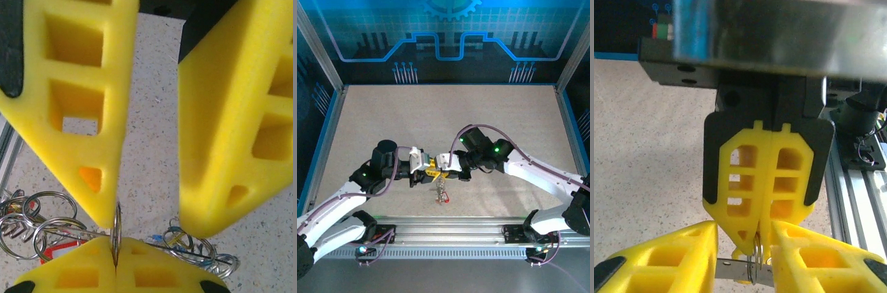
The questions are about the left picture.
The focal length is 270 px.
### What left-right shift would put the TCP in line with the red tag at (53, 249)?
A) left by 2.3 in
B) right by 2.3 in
A

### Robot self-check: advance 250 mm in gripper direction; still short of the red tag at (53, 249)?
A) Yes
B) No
B

